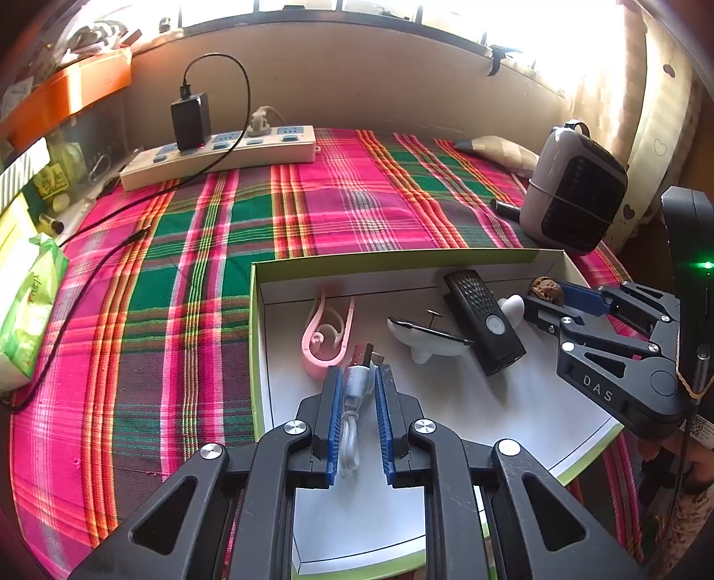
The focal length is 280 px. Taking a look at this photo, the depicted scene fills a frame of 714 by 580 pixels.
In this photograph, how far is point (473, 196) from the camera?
28.4 cm

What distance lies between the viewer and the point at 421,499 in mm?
102

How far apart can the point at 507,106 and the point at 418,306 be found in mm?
547

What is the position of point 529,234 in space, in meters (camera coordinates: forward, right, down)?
(0.241, 0.181, -0.073)

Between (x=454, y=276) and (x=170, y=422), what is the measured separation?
0.18 meters

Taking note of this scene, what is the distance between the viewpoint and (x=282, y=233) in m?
0.20

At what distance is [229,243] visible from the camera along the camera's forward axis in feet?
0.61

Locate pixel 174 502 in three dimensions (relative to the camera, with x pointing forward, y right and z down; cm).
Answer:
(4.3, -4.5, 4.9)

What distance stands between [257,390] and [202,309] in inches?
3.25

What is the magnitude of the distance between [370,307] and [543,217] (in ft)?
0.67

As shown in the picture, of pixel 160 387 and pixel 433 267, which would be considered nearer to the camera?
pixel 160 387

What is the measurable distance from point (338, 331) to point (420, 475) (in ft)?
0.29

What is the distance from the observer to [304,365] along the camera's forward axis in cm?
13.5

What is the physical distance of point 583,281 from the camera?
0.17 metres

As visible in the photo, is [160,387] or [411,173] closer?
[160,387]

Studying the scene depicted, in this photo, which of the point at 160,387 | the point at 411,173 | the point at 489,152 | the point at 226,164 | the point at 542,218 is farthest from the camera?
the point at 489,152

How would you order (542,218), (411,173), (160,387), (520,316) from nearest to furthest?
1. (160,387)
2. (520,316)
3. (542,218)
4. (411,173)

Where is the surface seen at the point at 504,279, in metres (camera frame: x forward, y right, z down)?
(0.194, 0.116, -0.018)

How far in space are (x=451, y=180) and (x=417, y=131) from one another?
0.755ft

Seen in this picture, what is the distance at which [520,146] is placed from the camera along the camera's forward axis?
0.35 m

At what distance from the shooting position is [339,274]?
149mm

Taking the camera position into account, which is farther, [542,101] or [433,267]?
[542,101]

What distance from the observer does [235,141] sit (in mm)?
257
